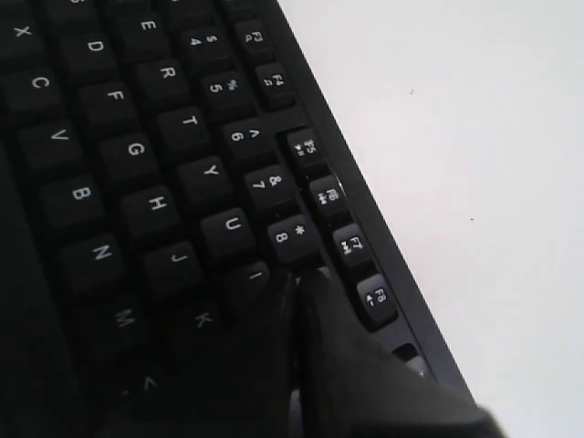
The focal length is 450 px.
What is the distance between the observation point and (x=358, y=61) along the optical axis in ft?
0.719

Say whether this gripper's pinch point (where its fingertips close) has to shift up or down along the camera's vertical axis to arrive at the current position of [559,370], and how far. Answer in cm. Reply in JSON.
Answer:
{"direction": "down", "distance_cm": 4.0}

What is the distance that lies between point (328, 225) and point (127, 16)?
0.326 feet

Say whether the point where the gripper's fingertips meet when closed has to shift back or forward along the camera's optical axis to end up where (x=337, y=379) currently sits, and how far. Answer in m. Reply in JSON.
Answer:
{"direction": "back", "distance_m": 0.054}

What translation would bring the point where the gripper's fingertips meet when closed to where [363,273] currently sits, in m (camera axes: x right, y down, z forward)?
(0.023, -0.009, 0.032)

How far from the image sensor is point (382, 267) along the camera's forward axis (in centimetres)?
15.7

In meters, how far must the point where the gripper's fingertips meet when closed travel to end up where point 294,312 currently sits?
0.025

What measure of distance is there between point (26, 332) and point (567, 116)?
0.920 feet

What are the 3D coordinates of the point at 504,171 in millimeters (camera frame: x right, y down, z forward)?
(107, -15, 227)

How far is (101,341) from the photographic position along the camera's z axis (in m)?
0.120

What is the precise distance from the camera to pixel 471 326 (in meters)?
0.189

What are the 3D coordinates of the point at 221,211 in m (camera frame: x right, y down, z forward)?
(-0.022, 0.003, 0.144)

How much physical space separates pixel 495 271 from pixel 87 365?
0.552 ft

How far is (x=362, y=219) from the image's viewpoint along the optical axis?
0.161 m

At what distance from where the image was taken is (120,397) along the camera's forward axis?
118 mm

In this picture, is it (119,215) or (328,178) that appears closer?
(119,215)

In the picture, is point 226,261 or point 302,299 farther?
point 226,261

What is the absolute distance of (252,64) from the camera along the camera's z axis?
0.550 ft

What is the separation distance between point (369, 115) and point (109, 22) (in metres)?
0.115

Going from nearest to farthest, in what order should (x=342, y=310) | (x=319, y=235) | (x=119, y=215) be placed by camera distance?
(x=342, y=310) → (x=119, y=215) → (x=319, y=235)

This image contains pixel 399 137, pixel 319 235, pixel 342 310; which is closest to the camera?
pixel 342 310

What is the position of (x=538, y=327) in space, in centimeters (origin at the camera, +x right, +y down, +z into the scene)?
(11.0, 5.6, 20.1)

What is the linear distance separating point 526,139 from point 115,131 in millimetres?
206

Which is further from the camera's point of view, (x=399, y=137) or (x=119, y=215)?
(x=399, y=137)

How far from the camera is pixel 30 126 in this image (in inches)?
5.29

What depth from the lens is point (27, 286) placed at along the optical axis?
0.120 m

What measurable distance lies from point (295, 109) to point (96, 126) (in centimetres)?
6.9
